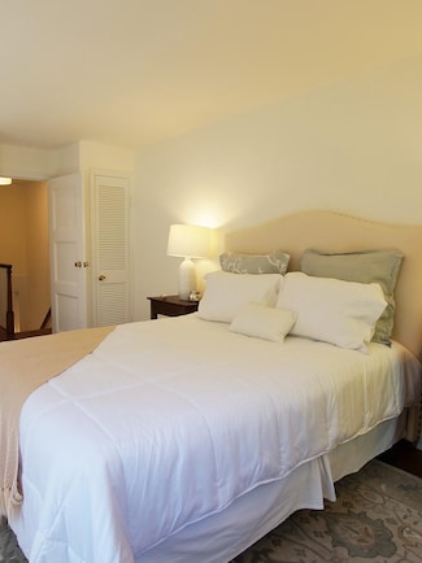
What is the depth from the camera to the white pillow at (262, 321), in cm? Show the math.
Opposite edges: (235, 316), (291, 329)
Actual size across the view ≈ 35.0 cm
Size in the image = √((291 − 235)² + (329 − 316)²) = 57 px
Focal length ≈ 400 px
Depth = focal length × actual size / size in the image = 400 × 35.0 / 57 = 245.6 cm
